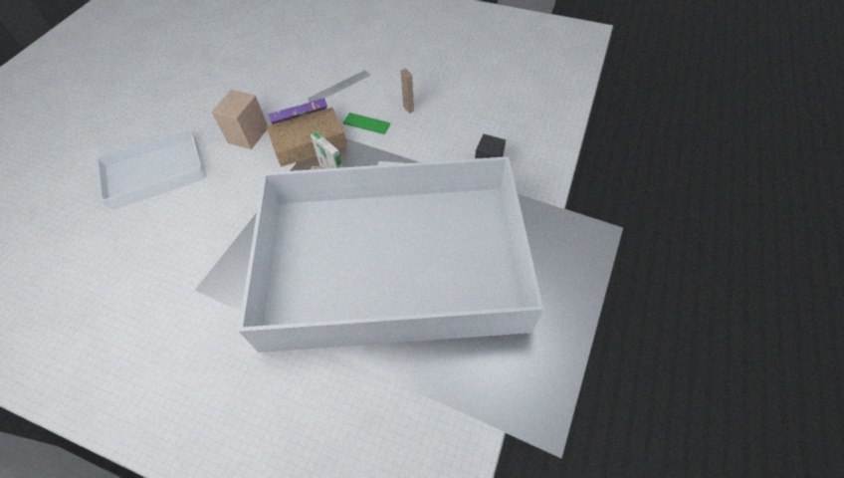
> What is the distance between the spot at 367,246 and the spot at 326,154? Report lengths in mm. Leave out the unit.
170
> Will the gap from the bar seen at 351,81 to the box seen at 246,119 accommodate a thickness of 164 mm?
No
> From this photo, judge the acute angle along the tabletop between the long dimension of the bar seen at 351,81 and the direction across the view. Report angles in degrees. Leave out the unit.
38
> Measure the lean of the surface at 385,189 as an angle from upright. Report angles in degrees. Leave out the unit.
0
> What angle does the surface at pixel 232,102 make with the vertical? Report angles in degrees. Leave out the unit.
90
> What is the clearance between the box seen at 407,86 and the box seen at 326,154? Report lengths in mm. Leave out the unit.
200
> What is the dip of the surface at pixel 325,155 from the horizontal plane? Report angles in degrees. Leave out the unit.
89
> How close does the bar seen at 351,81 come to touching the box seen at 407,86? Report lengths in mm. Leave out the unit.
123
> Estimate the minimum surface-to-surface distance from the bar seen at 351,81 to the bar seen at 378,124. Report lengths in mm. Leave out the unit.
72
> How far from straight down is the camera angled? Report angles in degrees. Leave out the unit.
33
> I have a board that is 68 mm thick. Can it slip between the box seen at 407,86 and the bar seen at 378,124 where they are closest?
No
